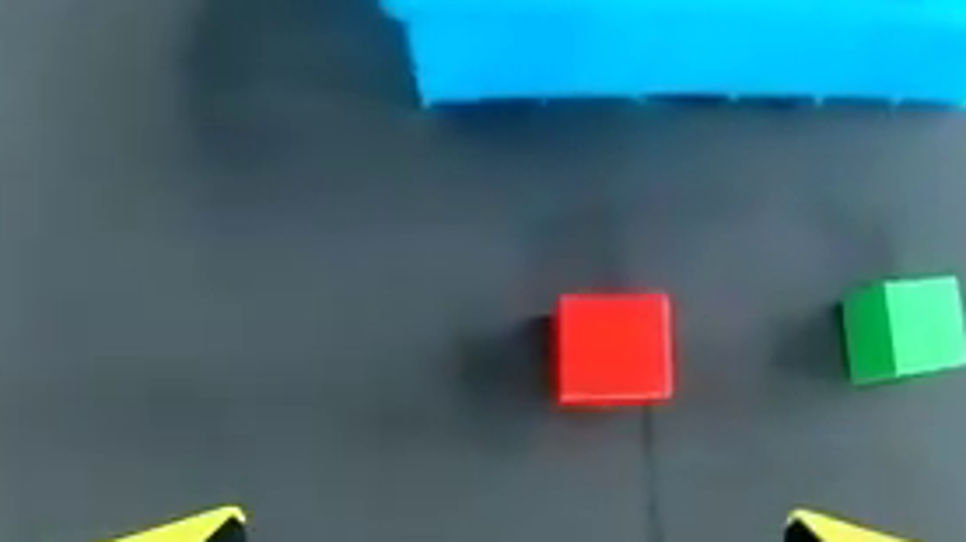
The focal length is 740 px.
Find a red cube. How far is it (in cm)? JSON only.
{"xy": [614, 347], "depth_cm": 19.8}
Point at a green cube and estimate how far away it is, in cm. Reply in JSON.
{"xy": [901, 326], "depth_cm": 20.1}
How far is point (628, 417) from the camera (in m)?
0.22
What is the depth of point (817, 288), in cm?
23.4
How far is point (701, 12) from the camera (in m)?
0.18
